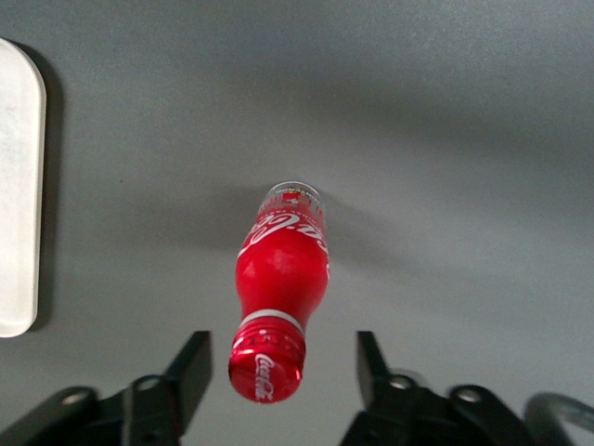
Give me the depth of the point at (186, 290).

approximately 31.8 cm

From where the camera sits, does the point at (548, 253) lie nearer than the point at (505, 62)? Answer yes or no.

no

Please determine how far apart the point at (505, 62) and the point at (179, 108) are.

approximately 23.6 cm

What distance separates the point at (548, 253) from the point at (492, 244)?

approximately 4.9 cm

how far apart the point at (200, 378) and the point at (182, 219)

approximately 18.4 cm

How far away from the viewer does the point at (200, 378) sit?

approximately 13.2 cm

